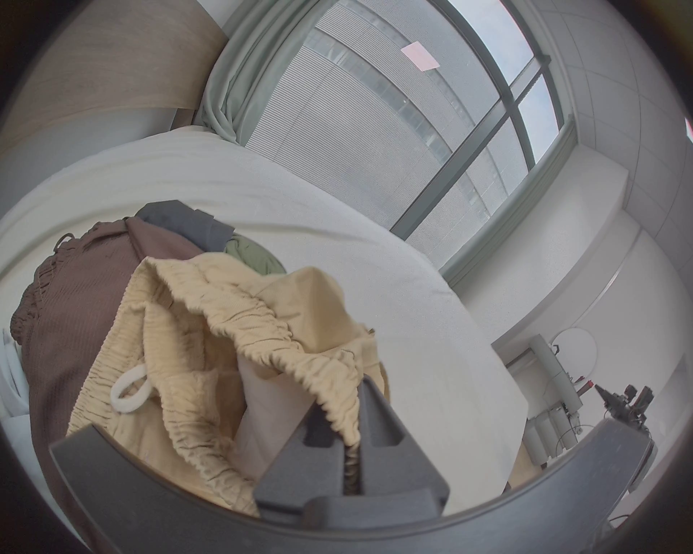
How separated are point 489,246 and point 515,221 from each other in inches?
16.46

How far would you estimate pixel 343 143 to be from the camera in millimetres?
1009

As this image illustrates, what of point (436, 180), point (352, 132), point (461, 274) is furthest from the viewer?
point (461, 274)

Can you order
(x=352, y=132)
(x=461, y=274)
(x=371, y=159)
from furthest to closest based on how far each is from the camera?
(x=461, y=274) > (x=371, y=159) > (x=352, y=132)

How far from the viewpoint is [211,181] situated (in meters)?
0.374

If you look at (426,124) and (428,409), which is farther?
(426,124)

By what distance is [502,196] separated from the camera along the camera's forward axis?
4.849 ft

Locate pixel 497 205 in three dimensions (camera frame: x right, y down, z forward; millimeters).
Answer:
(1565, -746, 1532)

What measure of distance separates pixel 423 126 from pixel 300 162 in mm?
890

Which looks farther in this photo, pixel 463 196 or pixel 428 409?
pixel 463 196

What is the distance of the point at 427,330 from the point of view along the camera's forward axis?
0.525 m

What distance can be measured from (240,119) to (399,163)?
103.8 cm

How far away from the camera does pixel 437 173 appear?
1304mm

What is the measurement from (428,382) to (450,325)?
1.427 ft

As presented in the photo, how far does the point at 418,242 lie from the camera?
159.6 centimetres

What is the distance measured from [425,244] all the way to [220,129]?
67.48 inches

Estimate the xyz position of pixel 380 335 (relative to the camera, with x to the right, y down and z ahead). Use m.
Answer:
(0.072, 0.119, 0.372)

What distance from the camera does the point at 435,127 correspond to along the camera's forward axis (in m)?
1.043

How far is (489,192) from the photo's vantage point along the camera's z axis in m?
1.412

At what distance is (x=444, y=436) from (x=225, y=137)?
4.293ft

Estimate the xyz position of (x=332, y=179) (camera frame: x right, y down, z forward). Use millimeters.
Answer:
(-89, -651, 1150)

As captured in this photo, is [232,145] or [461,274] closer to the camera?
[232,145]

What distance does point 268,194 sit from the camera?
1.713 ft
